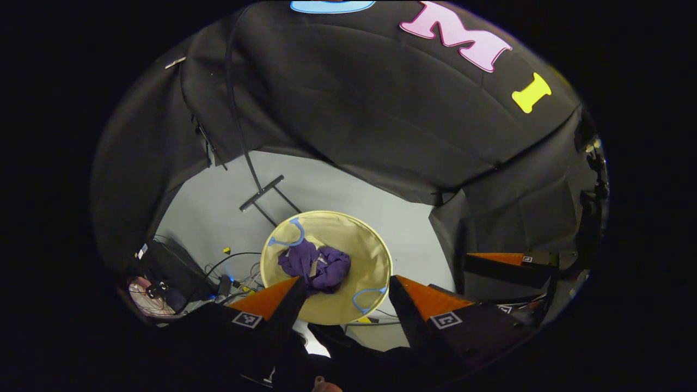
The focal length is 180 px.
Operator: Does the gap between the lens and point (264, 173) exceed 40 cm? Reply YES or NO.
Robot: YES
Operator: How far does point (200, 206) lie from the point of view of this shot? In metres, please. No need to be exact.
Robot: 0.64
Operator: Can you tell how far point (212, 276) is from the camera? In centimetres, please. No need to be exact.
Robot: 53
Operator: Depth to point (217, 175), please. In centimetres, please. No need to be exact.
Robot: 72
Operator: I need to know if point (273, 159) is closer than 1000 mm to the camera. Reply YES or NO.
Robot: YES
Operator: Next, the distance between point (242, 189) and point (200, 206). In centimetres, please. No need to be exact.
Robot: 26
